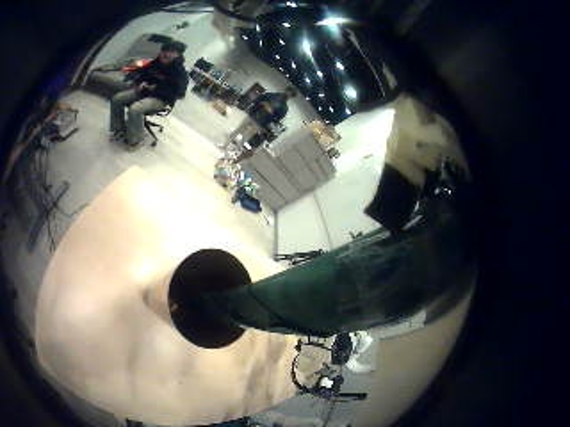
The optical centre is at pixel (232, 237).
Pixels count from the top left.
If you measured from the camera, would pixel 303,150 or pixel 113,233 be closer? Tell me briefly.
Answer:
Looks like pixel 113,233.
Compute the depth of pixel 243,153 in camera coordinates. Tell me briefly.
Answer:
About 1.96 m.
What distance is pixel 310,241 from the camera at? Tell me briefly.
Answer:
1.40 m.
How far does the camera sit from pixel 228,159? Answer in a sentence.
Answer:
The depth is 1.73 m.
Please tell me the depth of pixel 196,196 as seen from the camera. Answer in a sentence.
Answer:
That's 1.30 m.
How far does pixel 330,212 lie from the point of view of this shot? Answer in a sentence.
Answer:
The camera is 1.33 m from pixel 330,212.
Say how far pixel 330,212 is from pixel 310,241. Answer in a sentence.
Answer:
The distance is about 0.42 m.
